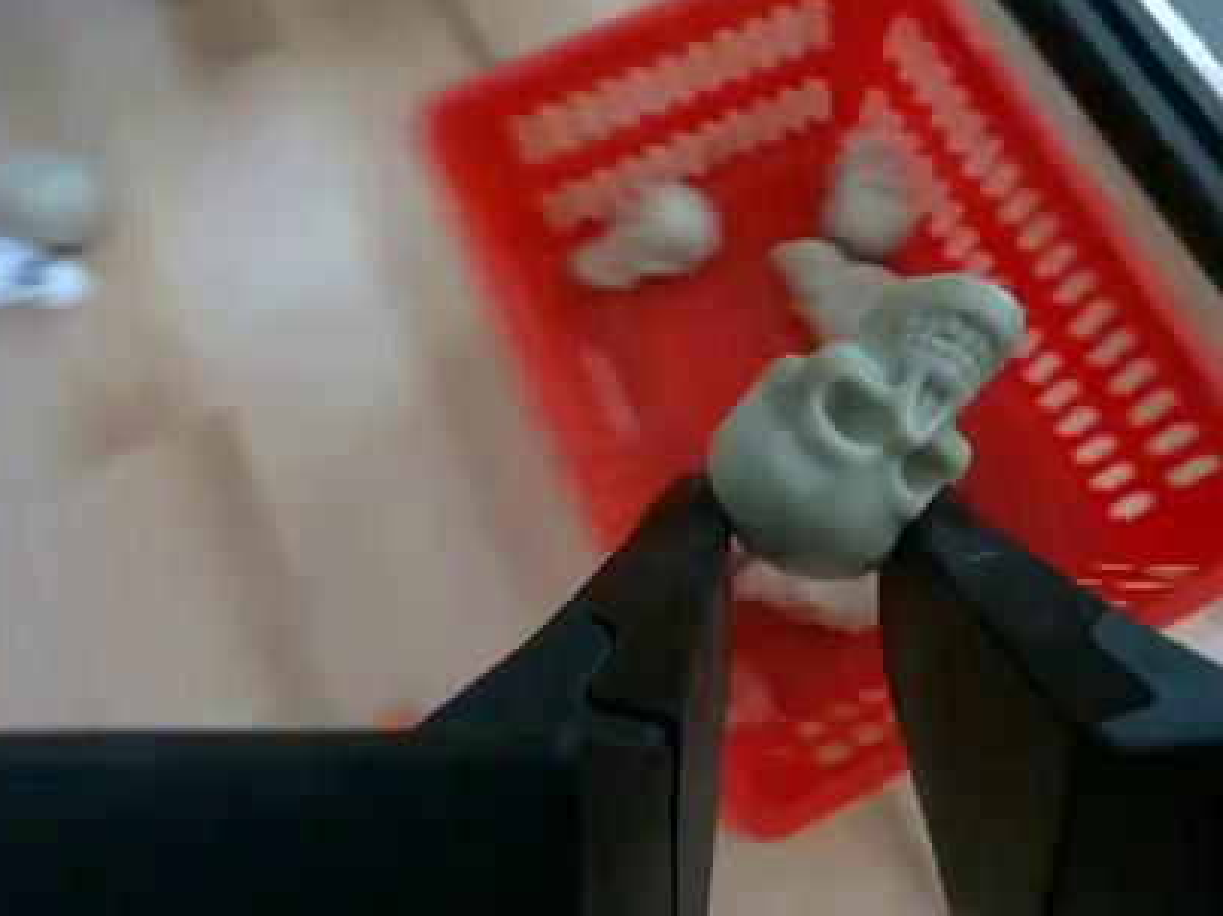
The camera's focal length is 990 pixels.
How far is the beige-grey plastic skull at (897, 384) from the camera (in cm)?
10.3
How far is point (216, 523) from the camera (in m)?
0.228
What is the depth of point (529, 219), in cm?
22.8
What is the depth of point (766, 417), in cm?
10.3
